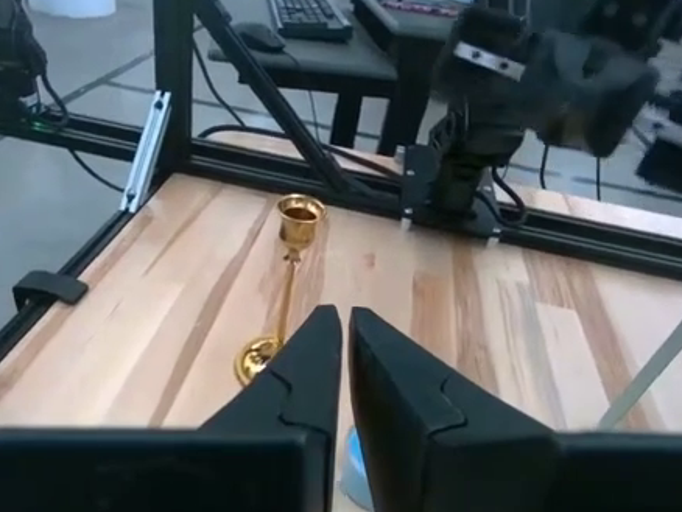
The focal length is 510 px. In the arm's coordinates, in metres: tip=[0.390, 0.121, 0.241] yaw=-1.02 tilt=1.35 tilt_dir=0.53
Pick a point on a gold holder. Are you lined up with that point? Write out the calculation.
Gold holder: at (301, 209)
Spot straight below the gripper: below the image
Error right in the image ≈ 0.000 m
Error up in the image ≈ 0.211 m
Image right, in the arm's axes = (cos(yaw), sin(yaw)) = (cos(-1.02), sin(-1.02)) = (0.523, -0.852)
Image up, in the arm's axes = (-sin(yaw), cos(yaw)) = (0.852, 0.523)
Move = error right × image right + error up × image up = 0.000 × (0.523, -0.852) + 0.211 × (0.852, 0.523) = (0.180, 0.110) m
Goal = tip + move = (0.390, 0.121) + (0.180, 0.110) = (0.570, 0.231) m
Length of the move = √(0.180² + 0.110²) = 0.211 m
Lined up (within 0.02 m)? 0.211 ≥ 0.02, so no
